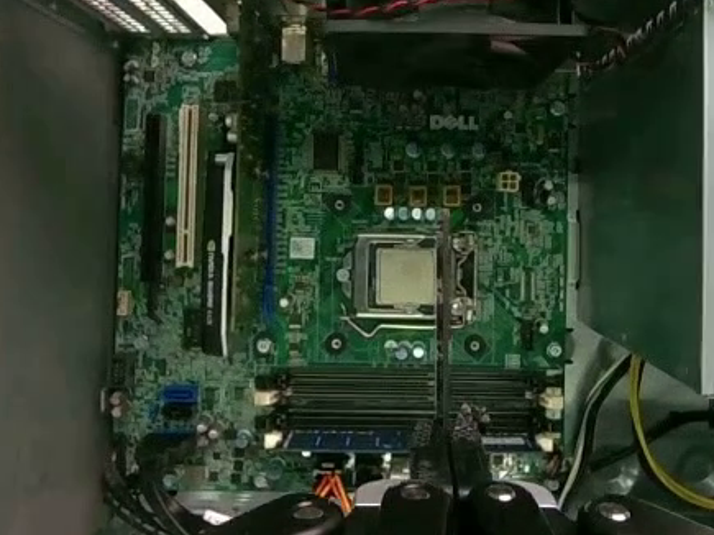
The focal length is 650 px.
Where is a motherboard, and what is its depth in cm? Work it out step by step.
Pixel: (311, 217)
Edges: (120, 257), (571, 278)
Size in pixels = √((571 - 120)² + (278 - 257)²) = 451 px
Real size ≈ 24.5 cm
Depth = focal length · real size / size in pixels = 650 · 24.5 / 451 = 35.3 cm
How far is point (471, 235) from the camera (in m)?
0.352
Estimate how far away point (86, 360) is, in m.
0.322
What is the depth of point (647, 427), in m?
0.363
